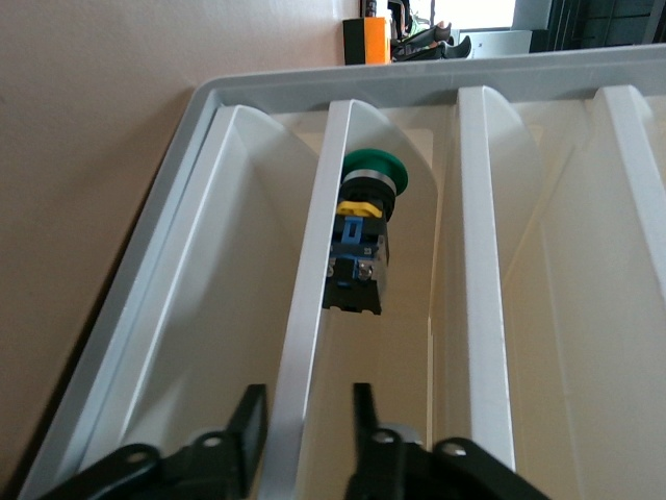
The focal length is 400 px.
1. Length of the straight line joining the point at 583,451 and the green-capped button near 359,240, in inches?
It's about 6.2 inches.
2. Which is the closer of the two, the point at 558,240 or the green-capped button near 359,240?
The green-capped button near 359,240 is the nearer one.
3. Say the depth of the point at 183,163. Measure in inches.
Approximately 8.1 inches.
